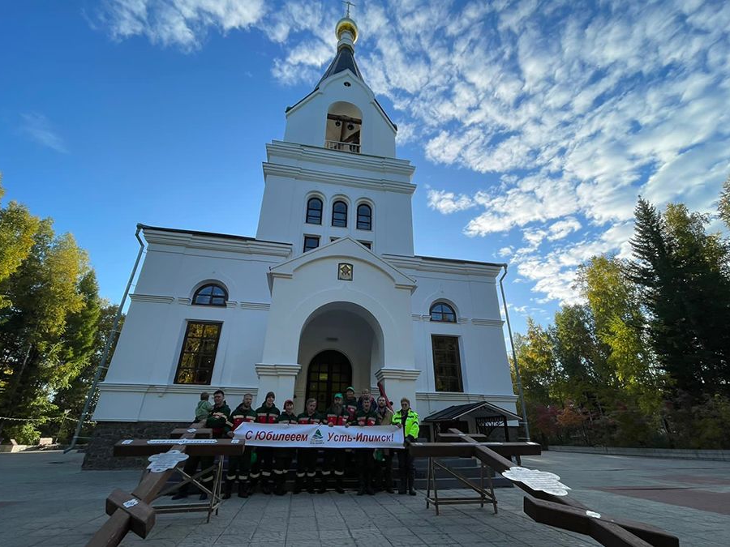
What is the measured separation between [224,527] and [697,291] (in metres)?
21.9

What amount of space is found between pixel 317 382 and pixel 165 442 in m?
9.15

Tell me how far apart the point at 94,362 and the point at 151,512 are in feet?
123

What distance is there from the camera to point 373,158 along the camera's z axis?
57.6 feet

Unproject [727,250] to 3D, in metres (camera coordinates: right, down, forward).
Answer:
(18.43, -1.16, 17.42)

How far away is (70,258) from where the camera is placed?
23571mm

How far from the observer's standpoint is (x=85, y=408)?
11.5 m

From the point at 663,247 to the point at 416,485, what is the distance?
20561 millimetres

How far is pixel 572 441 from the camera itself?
2484 centimetres

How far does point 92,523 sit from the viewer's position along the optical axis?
4213mm

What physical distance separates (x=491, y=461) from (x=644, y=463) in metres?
13.4

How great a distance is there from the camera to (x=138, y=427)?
1094 centimetres

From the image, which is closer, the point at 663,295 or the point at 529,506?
the point at 529,506

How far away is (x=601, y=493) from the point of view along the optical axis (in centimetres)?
629

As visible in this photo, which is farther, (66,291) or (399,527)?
(66,291)

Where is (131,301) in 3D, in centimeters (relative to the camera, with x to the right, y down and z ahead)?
(-789, 96, 1229)

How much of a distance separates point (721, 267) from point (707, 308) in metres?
3.27

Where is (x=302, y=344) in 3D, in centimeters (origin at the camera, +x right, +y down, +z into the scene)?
(-229, 261, 1307)

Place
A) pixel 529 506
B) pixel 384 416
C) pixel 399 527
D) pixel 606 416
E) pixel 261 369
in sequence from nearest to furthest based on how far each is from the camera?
pixel 529 506 → pixel 399 527 → pixel 384 416 → pixel 261 369 → pixel 606 416

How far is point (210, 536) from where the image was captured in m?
3.65

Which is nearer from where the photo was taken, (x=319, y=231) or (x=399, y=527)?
(x=399, y=527)

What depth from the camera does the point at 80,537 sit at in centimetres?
365

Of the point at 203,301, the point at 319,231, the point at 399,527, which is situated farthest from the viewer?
the point at 319,231
